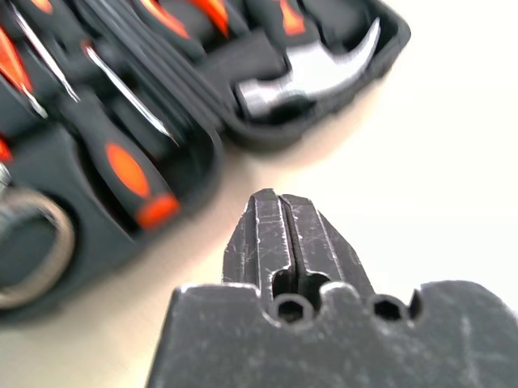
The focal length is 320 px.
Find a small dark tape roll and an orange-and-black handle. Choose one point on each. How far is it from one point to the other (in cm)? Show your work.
Small dark tape roll: at (22, 205), depth ≈ 15.4 cm
Orange-and-black handle: at (130, 175), depth ≈ 15.5 cm
Gap across the image ≈ 5.5 cm
Depth gap = 15.5 − 15.4 = 0.1 cm
Distance = √(gap across the image² + depth gap²) = √(5.5² + 0.1²) = 5.5 cm
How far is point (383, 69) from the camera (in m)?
0.197
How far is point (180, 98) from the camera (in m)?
0.171
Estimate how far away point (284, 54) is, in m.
0.193
